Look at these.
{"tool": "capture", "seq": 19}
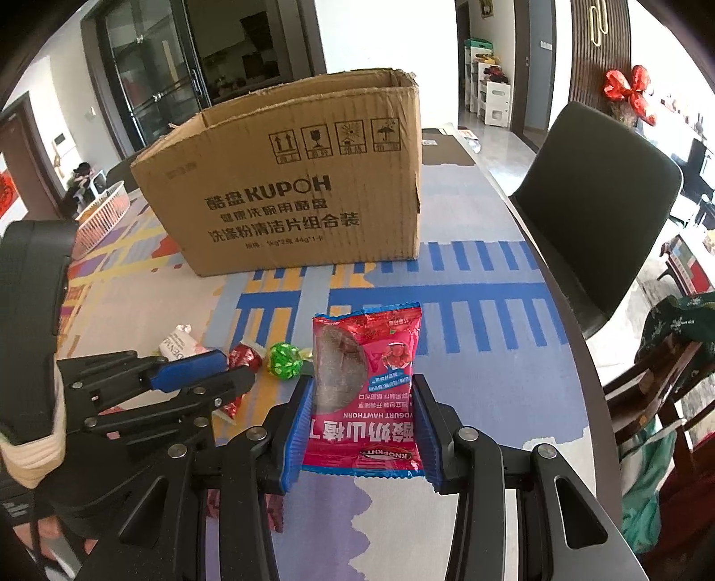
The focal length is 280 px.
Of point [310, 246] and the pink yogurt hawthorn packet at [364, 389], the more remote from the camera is point [310, 246].
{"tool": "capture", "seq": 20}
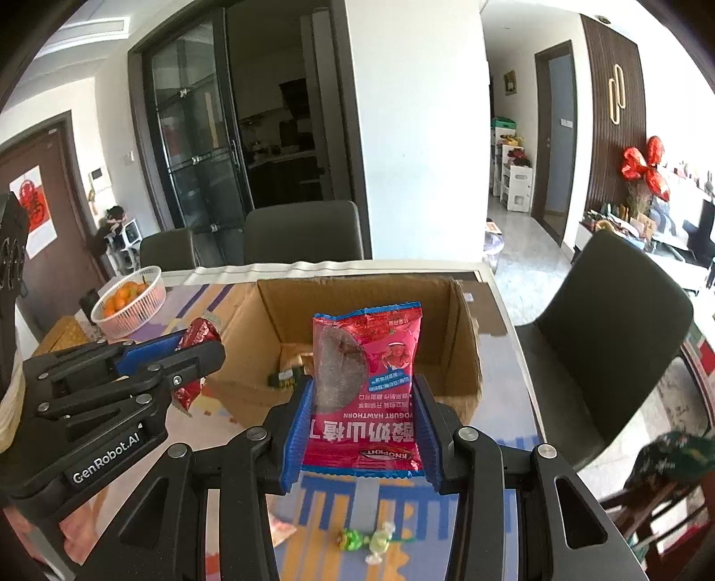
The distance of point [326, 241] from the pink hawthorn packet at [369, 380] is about 68 centimeters.
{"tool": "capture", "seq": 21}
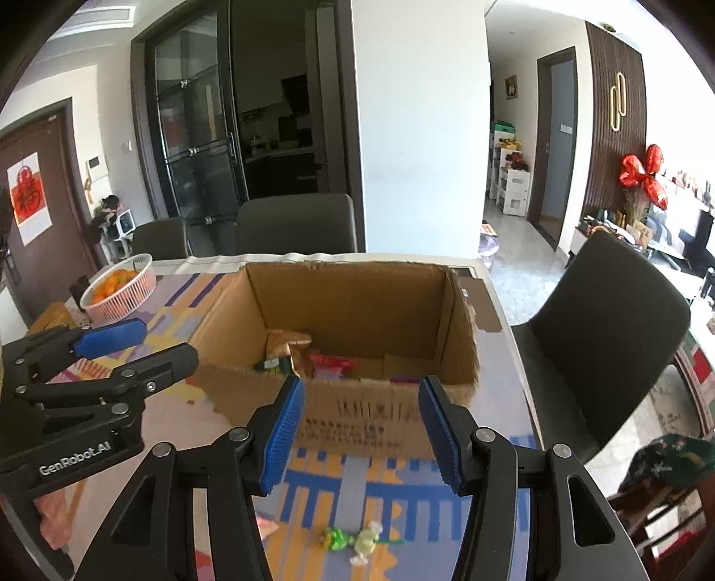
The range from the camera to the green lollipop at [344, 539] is 18 centimeters.
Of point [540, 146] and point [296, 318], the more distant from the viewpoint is point [540, 146].
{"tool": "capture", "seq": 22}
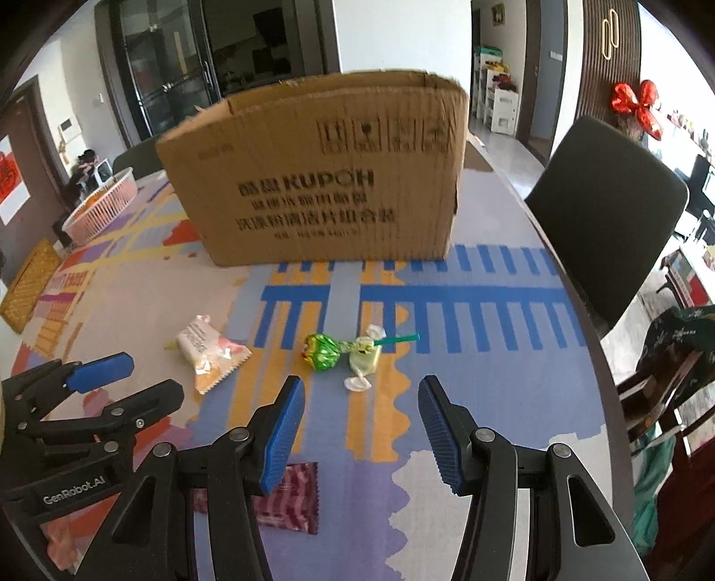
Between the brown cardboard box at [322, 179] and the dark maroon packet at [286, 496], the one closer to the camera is the dark maroon packet.
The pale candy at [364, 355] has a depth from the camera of 18 centimeters.
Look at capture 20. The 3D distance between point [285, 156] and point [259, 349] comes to 345 centimeters.
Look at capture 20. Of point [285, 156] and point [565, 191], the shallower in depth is point [565, 191].
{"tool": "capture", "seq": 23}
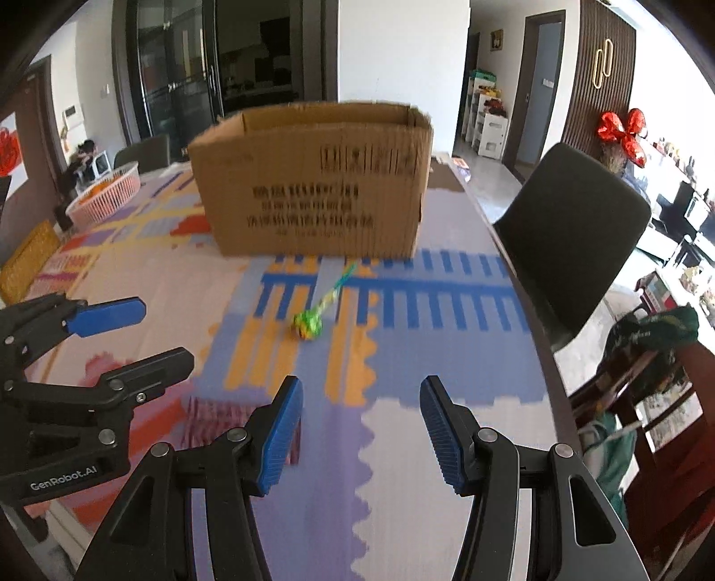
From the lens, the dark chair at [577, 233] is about 47 centimeters away.
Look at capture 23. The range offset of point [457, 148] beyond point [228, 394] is 281 centimeters.
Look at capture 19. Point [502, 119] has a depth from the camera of 243 centimeters.
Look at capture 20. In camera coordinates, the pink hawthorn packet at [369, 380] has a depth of 11 centimeters.
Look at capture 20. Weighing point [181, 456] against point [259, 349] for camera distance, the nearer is point [181, 456].
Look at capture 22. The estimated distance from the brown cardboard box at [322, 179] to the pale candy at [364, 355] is 12 centimeters.
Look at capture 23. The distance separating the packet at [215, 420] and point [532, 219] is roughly 79 centimeters.
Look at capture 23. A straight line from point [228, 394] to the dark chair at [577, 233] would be 70 centimeters long.
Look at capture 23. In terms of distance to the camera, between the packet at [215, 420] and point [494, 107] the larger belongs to point [494, 107].
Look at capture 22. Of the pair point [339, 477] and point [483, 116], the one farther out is point [483, 116].
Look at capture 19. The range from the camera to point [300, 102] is 12 centimeters.
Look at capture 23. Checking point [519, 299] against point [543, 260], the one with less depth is point [519, 299].
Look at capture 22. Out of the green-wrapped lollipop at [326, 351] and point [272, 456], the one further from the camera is the green-wrapped lollipop at [326, 351].
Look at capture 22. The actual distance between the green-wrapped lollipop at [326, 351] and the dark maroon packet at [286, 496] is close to 10 centimeters.
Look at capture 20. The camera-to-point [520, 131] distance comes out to 263 centimeters.
